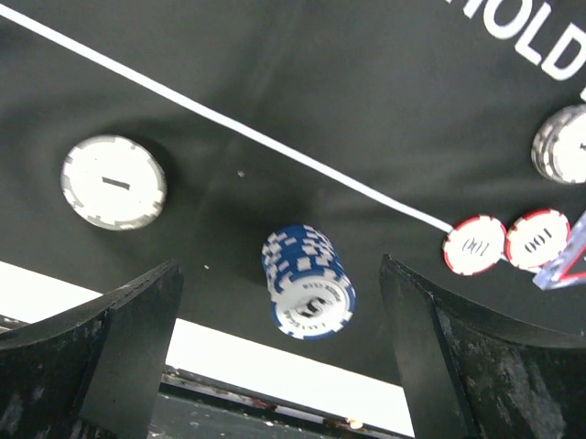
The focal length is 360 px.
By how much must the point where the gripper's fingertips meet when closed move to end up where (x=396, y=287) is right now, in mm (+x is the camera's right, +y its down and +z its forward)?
(42, 4, -22)

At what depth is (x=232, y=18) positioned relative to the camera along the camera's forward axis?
156mm

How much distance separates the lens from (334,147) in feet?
0.607

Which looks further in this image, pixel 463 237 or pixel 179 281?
pixel 463 237

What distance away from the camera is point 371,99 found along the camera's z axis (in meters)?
0.177

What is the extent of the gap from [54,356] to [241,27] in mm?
144

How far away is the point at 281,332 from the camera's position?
0.235 metres

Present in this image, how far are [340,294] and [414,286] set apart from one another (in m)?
0.059

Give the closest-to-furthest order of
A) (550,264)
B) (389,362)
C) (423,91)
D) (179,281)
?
(179,281) < (423,91) < (550,264) < (389,362)

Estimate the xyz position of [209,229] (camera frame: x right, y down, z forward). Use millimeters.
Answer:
(-47, 4, 198)

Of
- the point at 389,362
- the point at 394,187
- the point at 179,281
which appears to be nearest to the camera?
the point at 179,281

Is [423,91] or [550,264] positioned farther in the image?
[550,264]

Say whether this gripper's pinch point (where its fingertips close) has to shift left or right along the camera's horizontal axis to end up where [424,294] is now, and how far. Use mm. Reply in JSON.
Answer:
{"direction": "right", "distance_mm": 43}

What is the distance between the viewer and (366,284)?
8.84 inches

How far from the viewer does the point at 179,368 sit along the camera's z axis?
241 millimetres

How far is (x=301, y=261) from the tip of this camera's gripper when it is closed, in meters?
0.023

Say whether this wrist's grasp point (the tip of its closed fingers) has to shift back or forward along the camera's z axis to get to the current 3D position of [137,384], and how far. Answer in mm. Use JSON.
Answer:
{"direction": "back", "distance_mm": 43}

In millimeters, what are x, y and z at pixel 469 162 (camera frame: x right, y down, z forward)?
(95, -32, 196)

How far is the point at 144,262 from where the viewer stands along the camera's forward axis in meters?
0.203

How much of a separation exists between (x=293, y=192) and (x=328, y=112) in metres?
0.045

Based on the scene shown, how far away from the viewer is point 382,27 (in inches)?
6.42

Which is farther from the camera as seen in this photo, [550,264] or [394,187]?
[550,264]

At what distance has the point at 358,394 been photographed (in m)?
0.270

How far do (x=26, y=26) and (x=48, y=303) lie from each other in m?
0.146

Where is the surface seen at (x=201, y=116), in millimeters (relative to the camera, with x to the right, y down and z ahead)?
(-45, -50, 172)

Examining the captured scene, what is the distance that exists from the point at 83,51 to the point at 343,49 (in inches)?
4.54

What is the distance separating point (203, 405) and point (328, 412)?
3.72 inches
